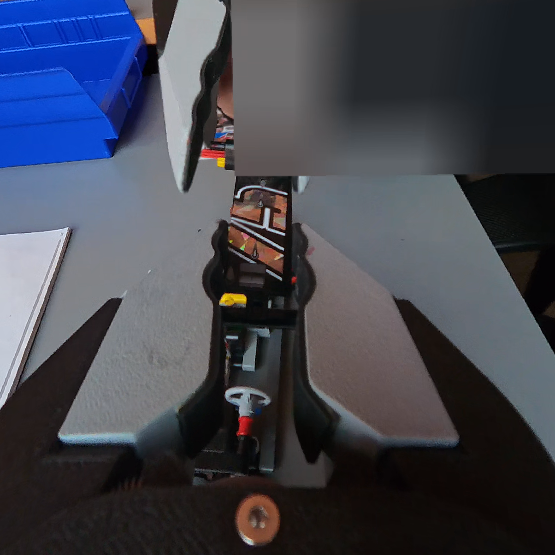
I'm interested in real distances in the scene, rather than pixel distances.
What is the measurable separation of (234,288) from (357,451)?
0.075 meters

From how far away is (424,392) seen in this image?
0.074 m

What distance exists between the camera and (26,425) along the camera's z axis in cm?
6.5

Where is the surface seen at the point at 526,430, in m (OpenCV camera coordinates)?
(0.043, 0.026, 0.068)

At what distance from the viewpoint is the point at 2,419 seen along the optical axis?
6.5cm

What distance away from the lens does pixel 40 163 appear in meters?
0.391

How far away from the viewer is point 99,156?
0.387 m

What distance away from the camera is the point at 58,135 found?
36.3 cm

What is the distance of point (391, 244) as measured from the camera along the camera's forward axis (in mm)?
302

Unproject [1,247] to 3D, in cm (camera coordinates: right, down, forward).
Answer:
(-24.6, -2.7, 31.8)

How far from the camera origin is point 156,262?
30.3 centimetres

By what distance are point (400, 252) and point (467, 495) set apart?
25.3 centimetres

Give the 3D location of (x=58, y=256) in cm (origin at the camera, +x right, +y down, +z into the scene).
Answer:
(-18.6, -1.9, 30.7)

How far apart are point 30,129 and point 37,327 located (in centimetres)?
21.4

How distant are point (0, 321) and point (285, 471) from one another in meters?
0.234

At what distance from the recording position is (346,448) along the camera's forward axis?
0.070 m
